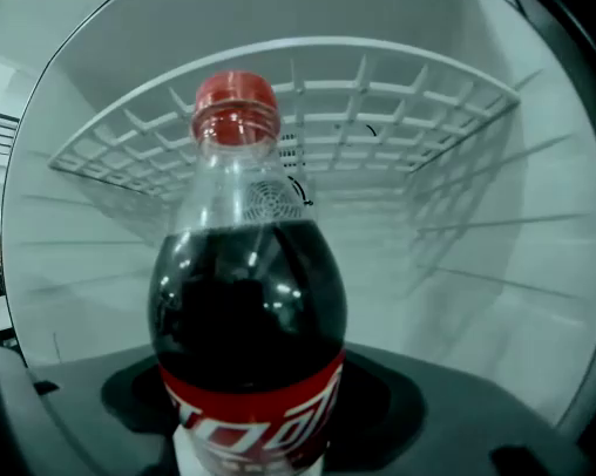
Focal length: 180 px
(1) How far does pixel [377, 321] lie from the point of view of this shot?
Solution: 21.4 centimeters.
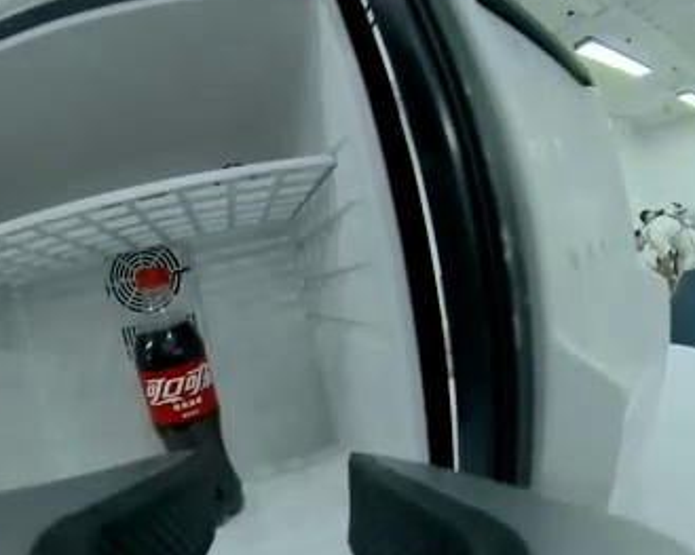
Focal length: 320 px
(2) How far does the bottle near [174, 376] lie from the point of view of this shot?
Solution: 22.0 centimeters.
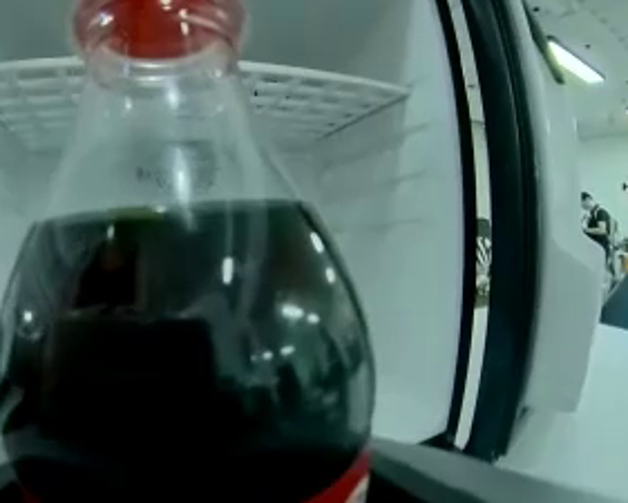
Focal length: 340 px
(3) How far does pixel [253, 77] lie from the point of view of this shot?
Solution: 24.3 centimeters.
